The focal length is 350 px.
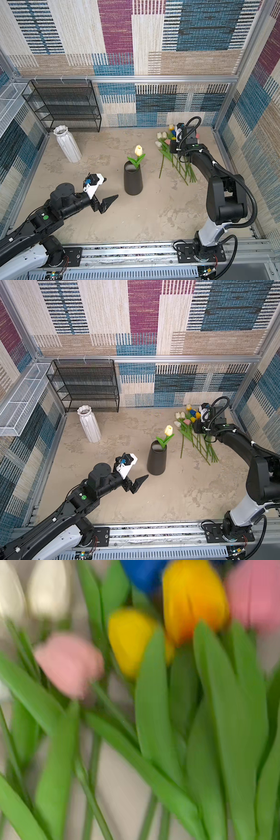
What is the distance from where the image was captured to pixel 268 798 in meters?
0.22

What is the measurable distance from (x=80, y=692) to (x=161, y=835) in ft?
0.32

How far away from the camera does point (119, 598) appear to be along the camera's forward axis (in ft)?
0.88

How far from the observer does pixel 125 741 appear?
22.2 cm

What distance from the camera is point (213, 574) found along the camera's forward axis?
0.729 ft

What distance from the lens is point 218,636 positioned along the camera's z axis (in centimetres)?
22.3

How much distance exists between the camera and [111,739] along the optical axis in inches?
8.99

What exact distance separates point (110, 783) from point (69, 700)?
0.06 m

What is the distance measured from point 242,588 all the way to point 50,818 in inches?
6.46

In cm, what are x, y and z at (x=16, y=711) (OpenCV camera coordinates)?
(-8.2, 0.7, 22.8)

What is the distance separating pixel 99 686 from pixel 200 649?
0.07 meters

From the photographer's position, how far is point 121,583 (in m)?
0.27

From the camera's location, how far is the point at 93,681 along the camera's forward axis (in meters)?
0.23

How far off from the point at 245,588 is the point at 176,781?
10.7cm

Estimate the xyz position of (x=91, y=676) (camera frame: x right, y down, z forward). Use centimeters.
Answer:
(-3.2, -1.4, 22.9)

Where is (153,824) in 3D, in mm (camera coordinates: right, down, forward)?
(6, 74, 239)

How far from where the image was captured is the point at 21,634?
0.24 m
